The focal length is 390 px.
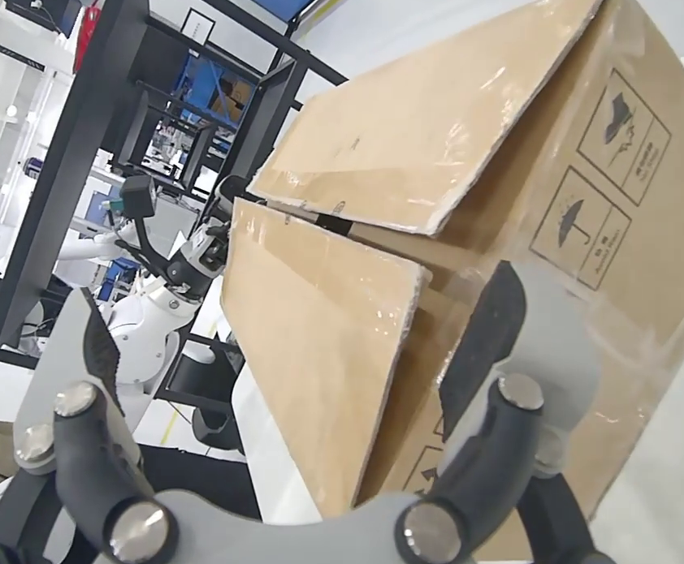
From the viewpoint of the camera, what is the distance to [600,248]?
6.47 inches

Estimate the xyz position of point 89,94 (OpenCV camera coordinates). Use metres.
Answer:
(-0.448, -0.326, 0.629)

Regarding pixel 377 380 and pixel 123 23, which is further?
pixel 123 23

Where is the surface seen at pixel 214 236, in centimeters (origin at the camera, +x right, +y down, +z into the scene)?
(-14.5, -4.6, 43.2)

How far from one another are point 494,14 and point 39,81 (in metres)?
5.14

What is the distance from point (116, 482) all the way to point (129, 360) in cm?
43.2

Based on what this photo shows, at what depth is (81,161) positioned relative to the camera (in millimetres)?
770

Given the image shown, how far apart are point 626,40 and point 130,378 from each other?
19.99 inches

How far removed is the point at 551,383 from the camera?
8.2 cm

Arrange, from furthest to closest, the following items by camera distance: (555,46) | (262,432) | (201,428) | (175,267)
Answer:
(201,428), (262,432), (175,267), (555,46)

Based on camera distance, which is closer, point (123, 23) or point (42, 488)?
point (42, 488)

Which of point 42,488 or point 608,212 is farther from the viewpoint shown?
point 608,212

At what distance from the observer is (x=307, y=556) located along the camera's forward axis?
0.06m

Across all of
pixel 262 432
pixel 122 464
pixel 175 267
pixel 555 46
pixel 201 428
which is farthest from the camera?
pixel 201 428

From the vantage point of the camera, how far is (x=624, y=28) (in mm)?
135

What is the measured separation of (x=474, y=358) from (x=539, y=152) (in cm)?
8.9

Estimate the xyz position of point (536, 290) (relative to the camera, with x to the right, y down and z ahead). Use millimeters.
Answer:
(42, 2, 90)

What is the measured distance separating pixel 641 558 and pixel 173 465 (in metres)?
1.10

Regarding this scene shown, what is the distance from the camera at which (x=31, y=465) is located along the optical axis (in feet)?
0.23

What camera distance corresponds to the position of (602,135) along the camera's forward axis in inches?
5.75

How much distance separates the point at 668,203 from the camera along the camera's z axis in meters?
0.18

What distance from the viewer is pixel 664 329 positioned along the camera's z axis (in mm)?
205

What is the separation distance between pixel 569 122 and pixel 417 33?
225.0cm
